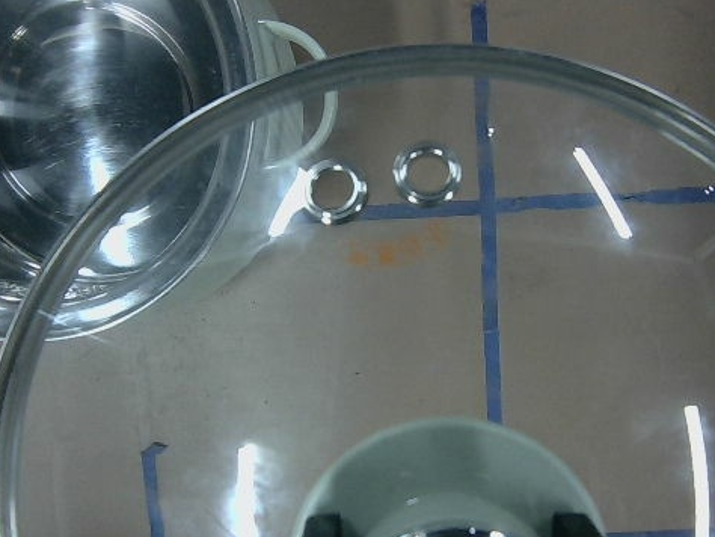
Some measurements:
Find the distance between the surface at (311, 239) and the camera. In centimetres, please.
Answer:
47.0 centimetres
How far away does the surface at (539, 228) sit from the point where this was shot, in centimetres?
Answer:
45.5 centimetres
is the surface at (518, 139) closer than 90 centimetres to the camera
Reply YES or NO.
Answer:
YES
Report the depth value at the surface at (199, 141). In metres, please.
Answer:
0.197 metres
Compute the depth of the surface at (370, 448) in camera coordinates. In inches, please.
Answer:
5.8 inches
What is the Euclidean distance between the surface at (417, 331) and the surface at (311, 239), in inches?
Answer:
3.7 inches
